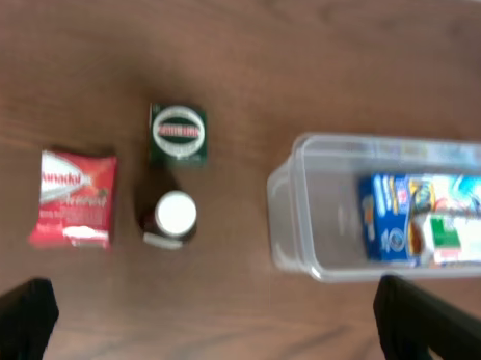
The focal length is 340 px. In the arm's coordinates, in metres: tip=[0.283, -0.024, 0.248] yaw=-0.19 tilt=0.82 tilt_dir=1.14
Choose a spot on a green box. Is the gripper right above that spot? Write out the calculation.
Green box: pixel (178, 120)
Spot straight below the gripper: (140, 291)
Gap right in the image: about 0.026 m
Gap up in the image: about 0.178 m
Image right, in the arm's axes = (cos(yaw), sin(yaw)) = (cos(-0.19), sin(-0.19)) = (0.982, -0.189)
Image up, in the arm's axes = (-sin(yaw), cos(yaw)) = (0.189, 0.982)
Move = gap right * image right + gap up * image up = 0.026 * (0.982, -0.189) + 0.178 * (0.189, 0.982) = (0.059, 0.170) m
Goal = tip + move = (0.283, -0.024) + (0.059, 0.170) = (0.342, 0.146) m
Distance to move = sqrt(0.059^2 + 0.170^2) = 0.180 m
Lined up (within 0.02 m)? 0.180 >= 0.02, so no
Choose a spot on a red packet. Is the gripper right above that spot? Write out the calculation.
Red packet: pixel (74, 223)
Spot straight below the gripper: (140, 291)
Gap right in the image: about -0.066 m
Gap up in the image: about 0.059 m
Image right, in the arm's axes = (cos(yaw), sin(yaw)) = (cos(-0.19), sin(-0.19)) = (0.982, -0.189)
Image up, in the arm's axes = (-sin(yaw), cos(yaw)) = (0.189, 0.982)
Move = gap right * image right + gap up * image up = -0.066 * (0.982, -0.189) + 0.059 * (0.189, 0.982) = (-0.054, 0.070) m
Goal = tip + move = (0.283, -0.024) + (-0.054, 0.070) = (0.229, 0.046) m
Distance to move = sqrt((-0.054)^2 + 0.070^2) = 0.088 m
Lined up (within 0.02 m)? 0.088 >= 0.02, so no
